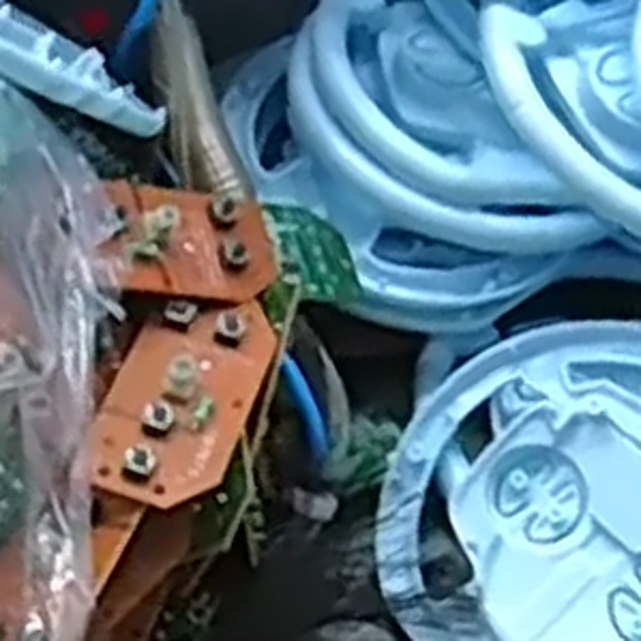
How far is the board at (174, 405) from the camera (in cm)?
30.3
